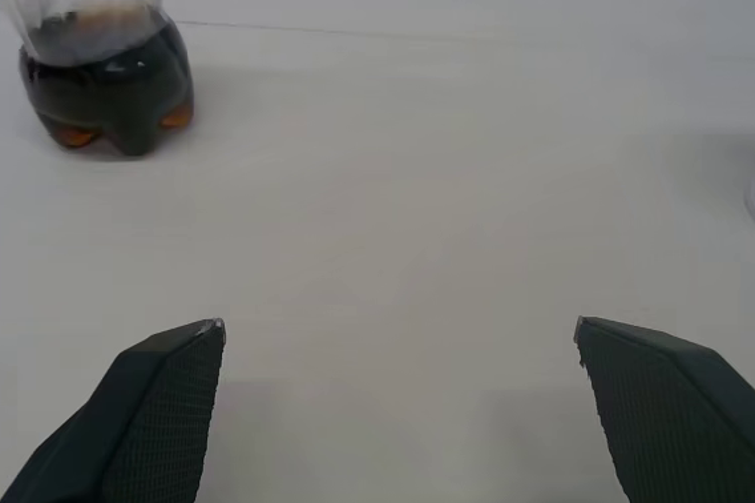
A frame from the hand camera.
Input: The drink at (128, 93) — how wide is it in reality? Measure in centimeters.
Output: About 5.7 cm
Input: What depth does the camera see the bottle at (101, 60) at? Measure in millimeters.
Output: About 177 mm
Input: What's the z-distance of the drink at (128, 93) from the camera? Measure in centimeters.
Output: About 18.5 cm
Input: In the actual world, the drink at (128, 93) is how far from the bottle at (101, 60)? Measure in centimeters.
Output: About 1.3 cm
